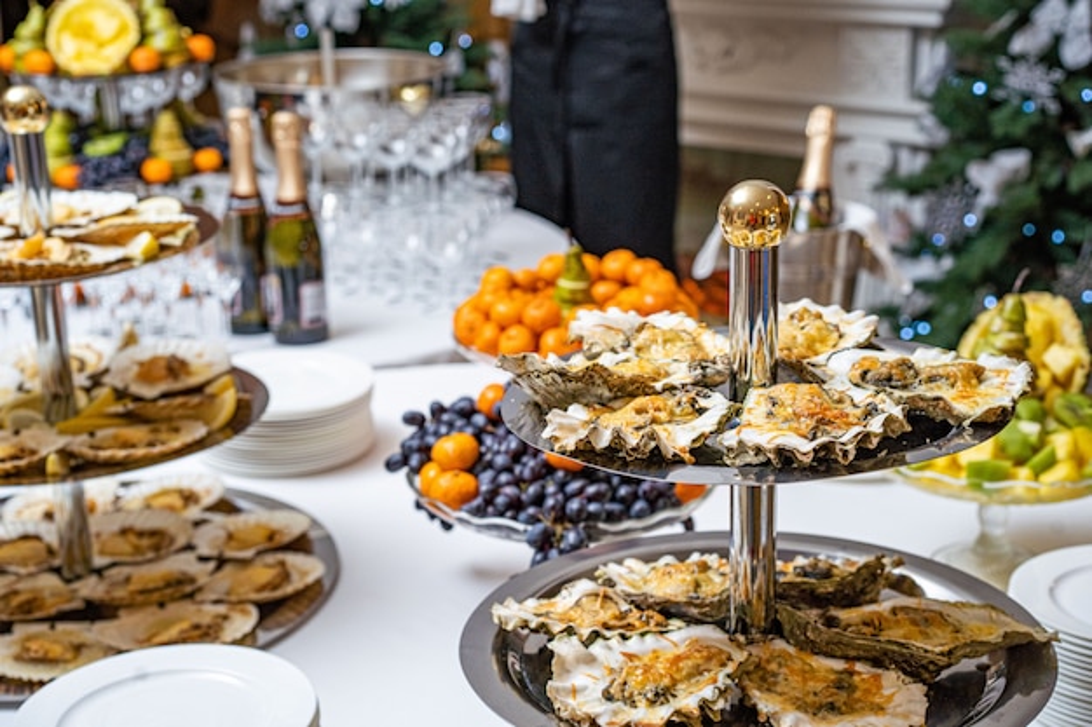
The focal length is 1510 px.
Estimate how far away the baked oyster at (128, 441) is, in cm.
148.3
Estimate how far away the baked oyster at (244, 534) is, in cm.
164.8
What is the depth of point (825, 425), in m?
0.964
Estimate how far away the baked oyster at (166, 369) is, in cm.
161.4
